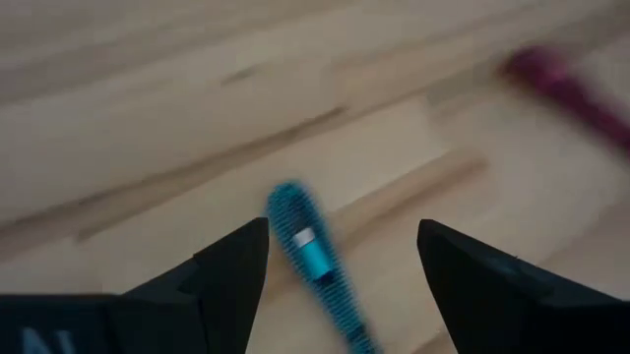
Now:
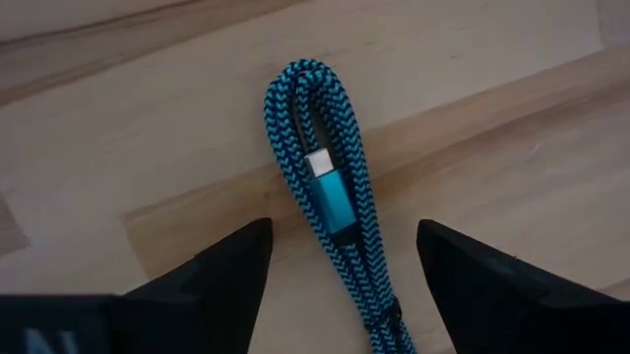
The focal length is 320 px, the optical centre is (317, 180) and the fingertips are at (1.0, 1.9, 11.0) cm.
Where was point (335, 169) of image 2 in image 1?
[315, 238]
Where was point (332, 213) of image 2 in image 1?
[313, 267]
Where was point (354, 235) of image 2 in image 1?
[331, 279]
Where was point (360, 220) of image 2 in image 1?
[333, 268]
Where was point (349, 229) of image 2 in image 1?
[327, 275]
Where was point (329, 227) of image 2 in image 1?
[314, 276]
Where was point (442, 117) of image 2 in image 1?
[370, 201]
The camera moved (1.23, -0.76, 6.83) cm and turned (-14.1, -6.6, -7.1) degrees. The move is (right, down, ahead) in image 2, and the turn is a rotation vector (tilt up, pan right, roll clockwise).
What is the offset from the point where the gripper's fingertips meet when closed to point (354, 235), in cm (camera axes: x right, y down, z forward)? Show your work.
Match in image 1: (331, 279)
Lens distortion: small
With the camera's turn undone = (331, 279) rotated by (14.1, 6.6, 7.1) degrees = (360, 201)
Shift in y = 201 - 235 = -34 px
Pixels from centre = 201 - 180 = 21 px
Depth = (focal length × move down - pixels from centre × move ahead) / shift = (320 × (-0.76) - 21 × 6.83) / (-34) = (-243.2 - 143.43) / (-34) = -386.63 / (-34) = 11.4 cm
Right of the camera = (x - centre x) × depth / focal length = (354 - 317) × 11.4 / 320 = 1.3 cm
Down from the camera = (y - centre y) × depth / focal length = (235 - 180) × 11.4 / 320 = 2.0 cm
Offset = (right, down, depth) - fingertips = (1.3, 2.0, 11.4) - (1.0, 1.9, 11.0) = (0.3, 0.1, 0.4) cm
Would the fingertips close on that exact spot? yes
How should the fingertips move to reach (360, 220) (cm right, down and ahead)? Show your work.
Match in image 1: (333, 268)
Lens distortion: small
With the camera's turn undone = (333, 268) rotated by (14.1, 6.6, 7.1) degrees = (363, 191)
Shift in y = 191 - 220 = -29 px
Pixels from centre = 191 - 180 = 11 px
Depth = (focal length × move down - pixels from centre × move ahead) / shift = (320 × (-0.76) - 11 × 6.83) / (-29) = (-243.2 - 75.13) / (-29) = -318.33 / (-29) = 11.0 cm
Right of the camera = (x - centre x) × depth / focal length = (360 - 317) × 11.0 / 320 = 1.5 cm
Down from the camera = (y - centre y) × depth / focal length = (220 - 180) × 11.0 / 320 = 1.4 cm
Offset = (right, down, depth) - fingertips = (1.5, 1.4, 11.0) - (1.0, 1.9, 11.0) = (0.5, -0.5, 0.0) cm
Would the fingertips close on that exact spot? yes
